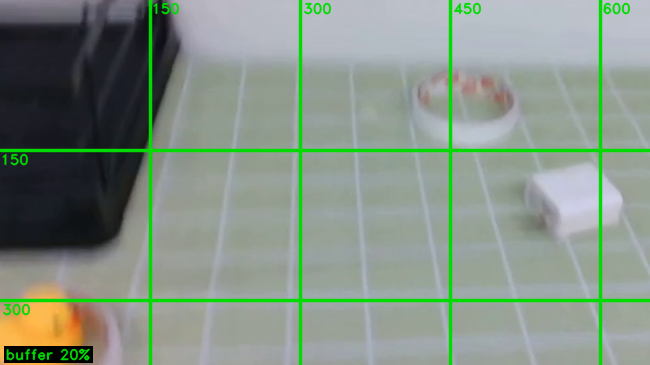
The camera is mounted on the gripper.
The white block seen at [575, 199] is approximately 62 mm in width.
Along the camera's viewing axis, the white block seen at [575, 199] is 556 mm out.
